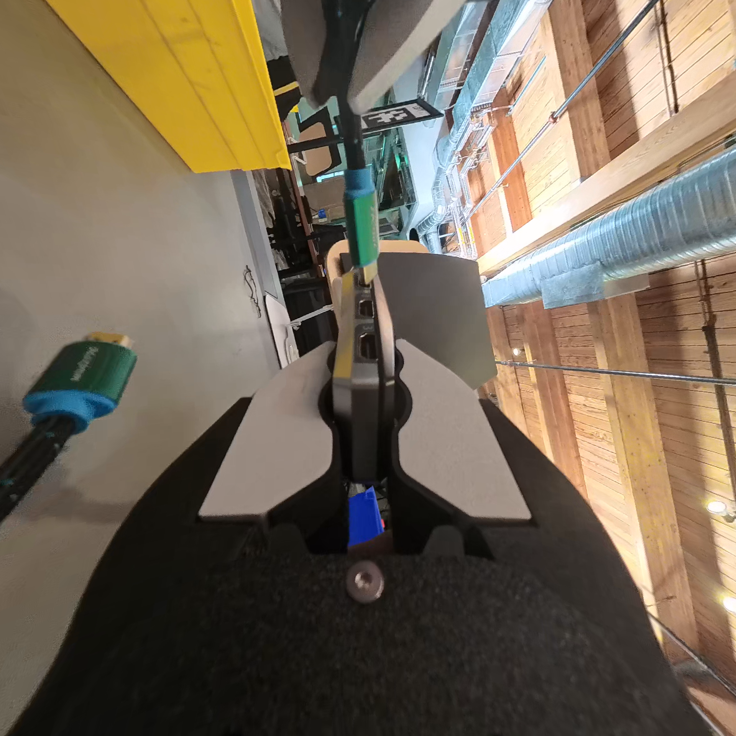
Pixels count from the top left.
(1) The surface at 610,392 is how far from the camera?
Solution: 9.8 feet.
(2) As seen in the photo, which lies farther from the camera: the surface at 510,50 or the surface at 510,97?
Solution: The surface at 510,97.
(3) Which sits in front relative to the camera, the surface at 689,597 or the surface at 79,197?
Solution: The surface at 79,197.
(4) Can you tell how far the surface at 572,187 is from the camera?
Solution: 9.8 feet.
